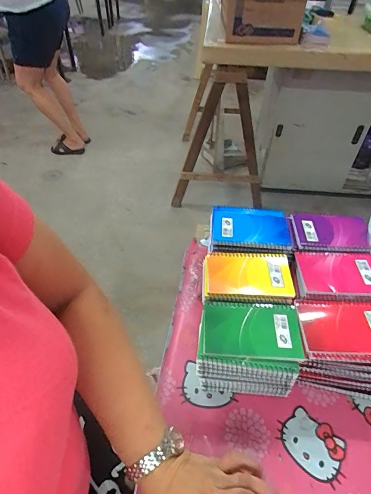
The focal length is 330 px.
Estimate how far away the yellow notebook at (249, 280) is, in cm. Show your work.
Edges: (202, 276), (292, 279)
Real size ≈ 14.3 cm
Size in pixels = sqrt((292 - 202)^2 + (279 - 276)^2) = 90 px
Distance = focal length * real size / size in pixels = 330 * 14.3 / 90 = 52.4 cm
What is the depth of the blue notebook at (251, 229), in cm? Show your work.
Edges: (209, 229), (291, 231)
Real size ≈ 14.7 cm
Size in pixels = sqrt((291 - 209)^2 + (231 - 229)^2) = 82 px
Distance = focal length * real size / size in pixels = 330 * 14.7 / 82 = 59.2 cm
